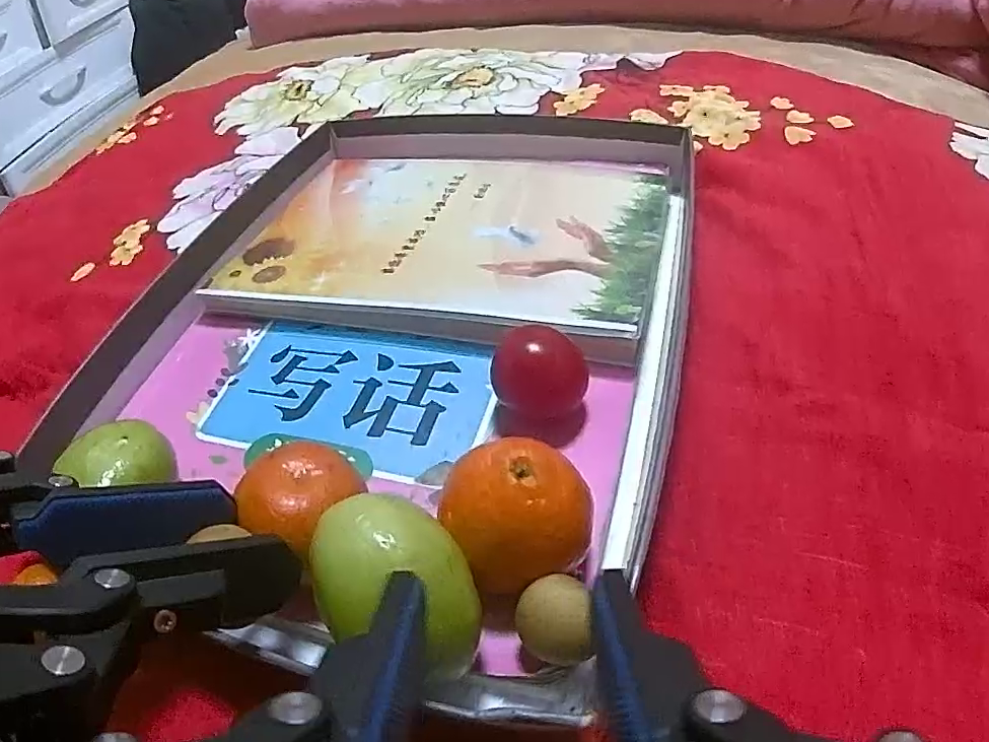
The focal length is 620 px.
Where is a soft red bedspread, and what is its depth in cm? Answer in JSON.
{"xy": [927, 509], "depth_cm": 16.9}
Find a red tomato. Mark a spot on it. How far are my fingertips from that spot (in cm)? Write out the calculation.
Where the fingertips would meet: pixel (518, 600), depth ≈ 12.9 cm
Red tomato: pixel (539, 372), depth ≈ 19.7 cm
Forward = object depth - fingertip depth = 19.7 - 12.9 = 6.8 cm
Right of the fingertips ≈ 0.7 cm
Down from the fingertips ≈ -5.5 cm
Total distance = √(forward² + right² + down²) = √(6.8² + 0.7² + (-5.5)²) = 8.8 cm
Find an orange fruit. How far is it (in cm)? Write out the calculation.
Location: (516, 504)
Edge pixels: (481, 445), (552, 573)
Apparent size = √((552 - 481)² + (573 - 445)²) = 146 px
Physical size ≈ 3.7 cm
Distance from the camera = focal length × physical size / apparent size = 620 × 3.7 / 146 = 15.7 cm
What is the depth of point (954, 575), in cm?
15.3
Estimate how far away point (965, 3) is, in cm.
42.2
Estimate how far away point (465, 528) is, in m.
0.153
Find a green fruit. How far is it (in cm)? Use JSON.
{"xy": [127, 449], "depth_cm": 17.6}
